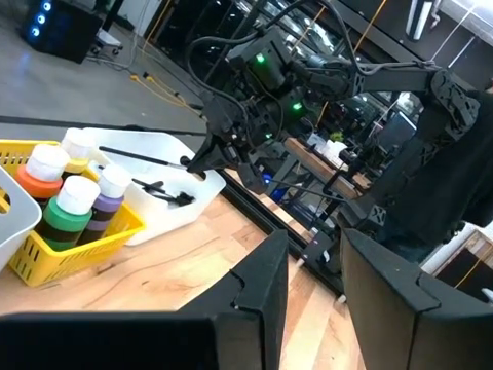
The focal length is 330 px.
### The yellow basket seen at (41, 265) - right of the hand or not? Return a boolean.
False

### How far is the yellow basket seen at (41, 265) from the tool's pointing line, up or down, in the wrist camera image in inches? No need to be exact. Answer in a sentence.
In the wrist view, the vertical jog that puts the tool tip in line with the yellow basket seen at (41, 265) is 4 in down.

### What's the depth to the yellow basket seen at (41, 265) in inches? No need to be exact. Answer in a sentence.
The z-distance from the camera to the yellow basket seen at (41, 265) is 11 in.

